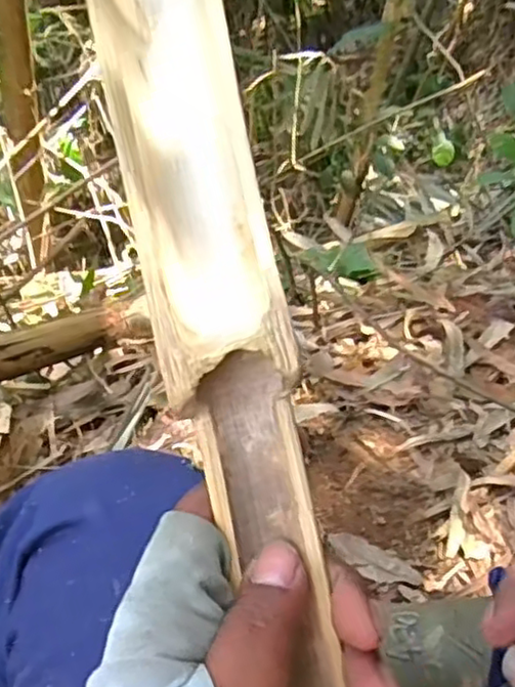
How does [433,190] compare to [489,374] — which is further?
[433,190]

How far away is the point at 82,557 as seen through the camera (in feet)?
0.958

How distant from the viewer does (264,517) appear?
227mm

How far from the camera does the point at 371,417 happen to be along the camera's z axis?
3.251 ft

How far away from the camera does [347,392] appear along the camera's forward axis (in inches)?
40.28

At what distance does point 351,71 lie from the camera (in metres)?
2.775

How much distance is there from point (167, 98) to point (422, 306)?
99.1cm

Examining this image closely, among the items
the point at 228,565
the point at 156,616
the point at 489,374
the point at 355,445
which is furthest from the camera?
the point at 489,374

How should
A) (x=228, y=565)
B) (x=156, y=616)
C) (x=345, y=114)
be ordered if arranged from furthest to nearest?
(x=345, y=114) → (x=228, y=565) → (x=156, y=616)

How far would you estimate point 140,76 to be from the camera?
0.749 ft

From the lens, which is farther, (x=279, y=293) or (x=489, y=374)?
(x=489, y=374)

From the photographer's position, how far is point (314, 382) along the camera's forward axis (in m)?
1.038

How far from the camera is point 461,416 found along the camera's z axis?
97.6cm

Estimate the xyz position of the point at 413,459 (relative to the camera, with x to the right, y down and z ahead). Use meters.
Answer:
(0.203, 0.153, 0.923)

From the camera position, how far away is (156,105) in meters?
0.230

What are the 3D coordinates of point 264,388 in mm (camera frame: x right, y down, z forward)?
(2, 15, 226)

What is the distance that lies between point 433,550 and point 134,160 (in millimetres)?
690

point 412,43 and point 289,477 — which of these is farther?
point 412,43

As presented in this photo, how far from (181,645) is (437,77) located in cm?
268.7

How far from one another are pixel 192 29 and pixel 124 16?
21 millimetres

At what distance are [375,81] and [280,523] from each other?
2757mm

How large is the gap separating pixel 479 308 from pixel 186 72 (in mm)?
987

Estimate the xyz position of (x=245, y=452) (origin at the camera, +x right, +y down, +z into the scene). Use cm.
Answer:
(-0.4, 3.6, 22.7)
